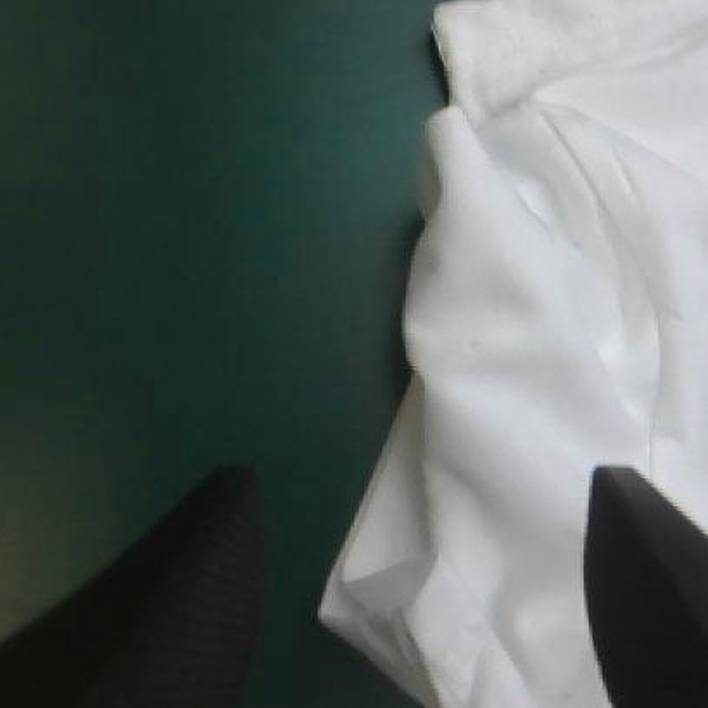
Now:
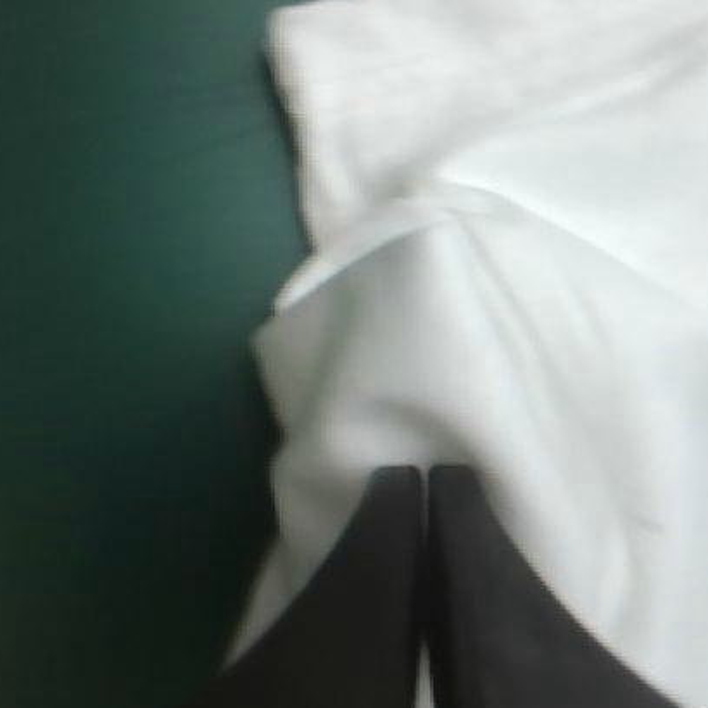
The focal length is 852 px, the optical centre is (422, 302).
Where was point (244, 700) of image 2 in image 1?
on the gripper
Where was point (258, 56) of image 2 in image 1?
[427, 35]
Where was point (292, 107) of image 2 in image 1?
[446, 64]
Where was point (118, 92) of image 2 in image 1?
[339, 55]
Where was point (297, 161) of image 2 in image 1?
[448, 98]
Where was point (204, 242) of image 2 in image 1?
[386, 145]
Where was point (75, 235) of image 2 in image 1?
[311, 138]
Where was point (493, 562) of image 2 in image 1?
on the gripper
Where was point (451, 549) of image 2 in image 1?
on the gripper
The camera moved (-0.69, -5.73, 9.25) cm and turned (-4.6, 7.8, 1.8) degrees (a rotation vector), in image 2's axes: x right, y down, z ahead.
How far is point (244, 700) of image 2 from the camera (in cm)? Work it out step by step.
In image 1: it moves with the camera, so can't triangulate
Depth by eye ≈ 6.6 cm
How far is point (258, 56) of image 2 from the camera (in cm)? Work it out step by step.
In image 1: (427, 35)
Lens distortion: small
Without the rotation = (427, 35) rotated by (4.6, -7.8, -1.8) degrees = (299, -43)
Parallax in y = -43 − 56 = -99 px
Pixels from centre = -43 − 302 = -345 px
Depth = (focal length × move down − pixels from centre × move ahead) / parallax = (852 × (-5.73) − (-345) × 9.25) / (-99) = (-4881.96 − (-3191.25)) / (-99) = -1690.71 / (-99) = 17.1 cm
